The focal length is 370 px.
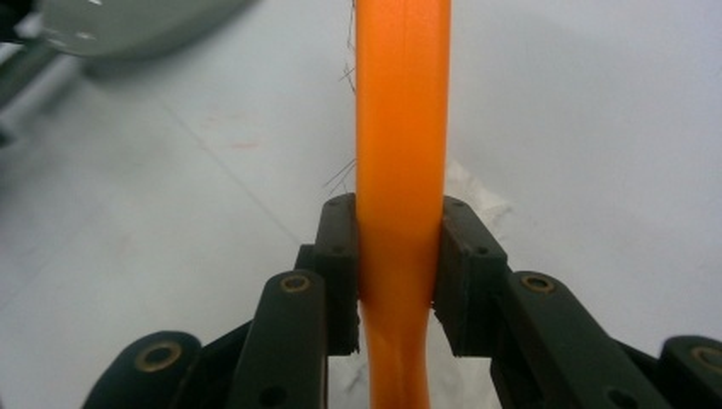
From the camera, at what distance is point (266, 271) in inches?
8.10

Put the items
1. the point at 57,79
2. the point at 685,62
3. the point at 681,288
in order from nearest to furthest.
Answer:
the point at 681,288
the point at 685,62
the point at 57,79

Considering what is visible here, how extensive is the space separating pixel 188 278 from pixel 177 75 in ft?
0.51

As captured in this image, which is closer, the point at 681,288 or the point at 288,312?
the point at 288,312

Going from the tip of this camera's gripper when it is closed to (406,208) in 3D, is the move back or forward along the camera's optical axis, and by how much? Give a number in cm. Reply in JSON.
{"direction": "back", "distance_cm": 2.5}

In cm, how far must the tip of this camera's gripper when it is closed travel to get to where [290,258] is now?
10.6

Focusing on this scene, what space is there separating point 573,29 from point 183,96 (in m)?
0.26

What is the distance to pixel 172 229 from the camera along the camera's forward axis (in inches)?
9.14

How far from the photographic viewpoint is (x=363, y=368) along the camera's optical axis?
0.576 ft

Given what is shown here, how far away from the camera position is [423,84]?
8.2 cm

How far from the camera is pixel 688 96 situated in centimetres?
17.6

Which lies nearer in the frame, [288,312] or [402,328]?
[288,312]

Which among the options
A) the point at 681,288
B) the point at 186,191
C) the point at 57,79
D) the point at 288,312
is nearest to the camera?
the point at 288,312

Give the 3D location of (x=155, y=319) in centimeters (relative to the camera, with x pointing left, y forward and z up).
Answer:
(11.9, 21.5, -6.7)

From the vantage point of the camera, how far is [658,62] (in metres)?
0.18

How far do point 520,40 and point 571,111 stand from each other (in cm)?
5.3

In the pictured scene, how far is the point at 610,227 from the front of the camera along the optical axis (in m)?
0.17

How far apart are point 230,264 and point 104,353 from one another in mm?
93

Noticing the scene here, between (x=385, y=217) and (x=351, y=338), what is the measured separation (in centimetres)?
2.8

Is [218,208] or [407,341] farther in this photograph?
[218,208]

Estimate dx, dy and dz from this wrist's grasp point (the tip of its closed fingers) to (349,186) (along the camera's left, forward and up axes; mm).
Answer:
(15, 96, 16)

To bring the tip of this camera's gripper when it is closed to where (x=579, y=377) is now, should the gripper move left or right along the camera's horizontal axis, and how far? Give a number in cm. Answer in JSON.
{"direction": "right", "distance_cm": 2.0}

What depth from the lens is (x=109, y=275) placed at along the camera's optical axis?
234mm

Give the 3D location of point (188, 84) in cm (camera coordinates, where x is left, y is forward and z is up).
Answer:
(12.6, 27.0, 8.8)

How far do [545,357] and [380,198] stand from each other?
46mm

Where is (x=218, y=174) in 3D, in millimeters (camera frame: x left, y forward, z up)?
(90, 236, 19)

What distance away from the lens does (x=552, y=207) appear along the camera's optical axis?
0.572 feet
